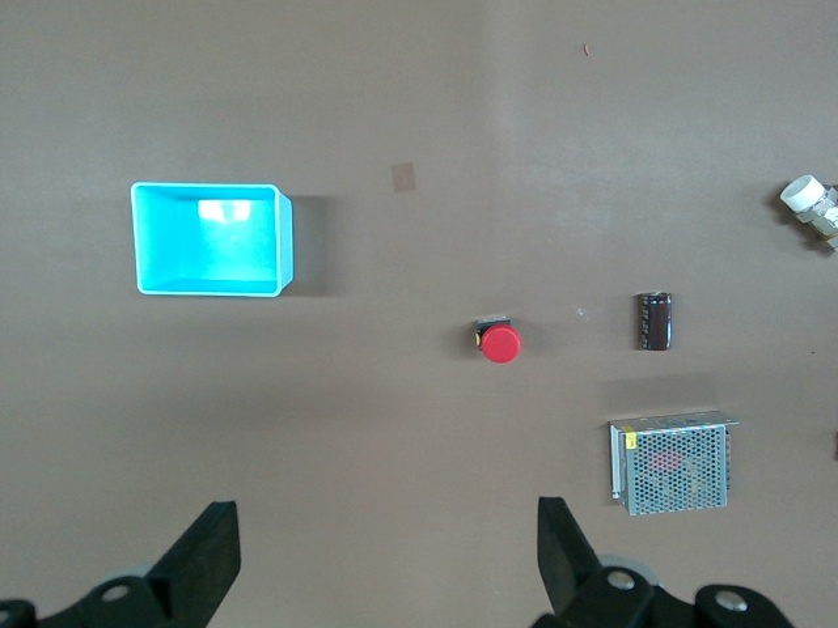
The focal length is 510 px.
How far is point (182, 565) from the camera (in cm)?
11.6
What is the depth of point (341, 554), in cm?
61.8
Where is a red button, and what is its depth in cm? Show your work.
Pixel: (502, 340)
Edges: (481, 344), (520, 344)
Span in pixels = 520 - 481 = 39 px
True span ≈ 3.9 cm
Depth = focal length * true span / span in pixels = 510 * 3.9 / 39 = 51.0 cm
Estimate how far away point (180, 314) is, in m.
0.576
